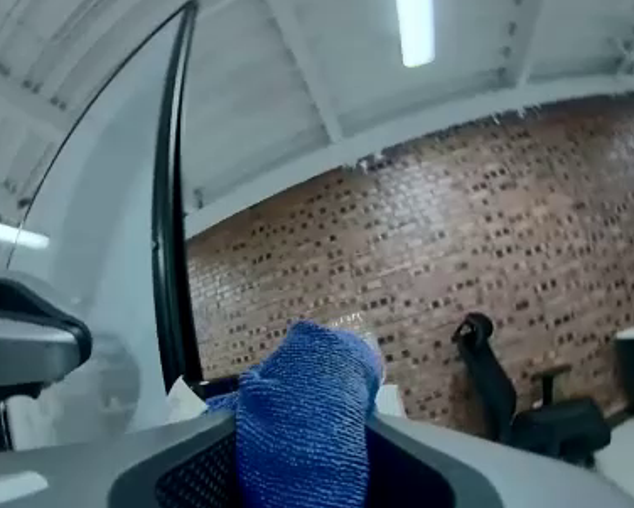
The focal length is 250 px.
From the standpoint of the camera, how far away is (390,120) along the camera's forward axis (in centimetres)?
182.3

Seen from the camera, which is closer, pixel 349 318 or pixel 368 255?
pixel 349 318

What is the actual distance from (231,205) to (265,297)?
0.85 m

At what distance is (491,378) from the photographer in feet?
3.05

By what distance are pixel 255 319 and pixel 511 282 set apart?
1656 millimetres

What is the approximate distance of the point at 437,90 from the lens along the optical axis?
1.78 m

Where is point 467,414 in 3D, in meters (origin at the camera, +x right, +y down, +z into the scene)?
(0.867, 0.871, 1.150)

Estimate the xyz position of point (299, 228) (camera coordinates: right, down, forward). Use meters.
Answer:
(-0.124, -0.179, 1.800)

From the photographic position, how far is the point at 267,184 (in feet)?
6.54

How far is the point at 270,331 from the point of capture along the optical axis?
1.66m

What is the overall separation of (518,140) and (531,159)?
0.16 meters

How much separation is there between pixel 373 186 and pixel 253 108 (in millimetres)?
984

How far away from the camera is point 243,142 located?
192.1 cm

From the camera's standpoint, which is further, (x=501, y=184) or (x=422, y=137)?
(x=422, y=137)

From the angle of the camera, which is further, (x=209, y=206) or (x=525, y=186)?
(x=209, y=206)

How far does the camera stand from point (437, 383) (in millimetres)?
1259

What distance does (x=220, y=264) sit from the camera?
194.0cm

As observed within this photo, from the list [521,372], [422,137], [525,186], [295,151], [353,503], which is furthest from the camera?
[295,151]

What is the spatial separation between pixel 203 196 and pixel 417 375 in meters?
2.29

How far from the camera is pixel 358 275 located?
1.58 meters

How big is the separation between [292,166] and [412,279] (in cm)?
122.2

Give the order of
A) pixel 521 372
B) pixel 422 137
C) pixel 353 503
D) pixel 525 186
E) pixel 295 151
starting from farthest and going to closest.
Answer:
pixel 295 151 > pixel 422 137 > pixel 525 186 > pixel 521 372 > pixel 353 503

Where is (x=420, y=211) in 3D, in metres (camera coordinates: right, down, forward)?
(0.651, -0.276, 1.571)
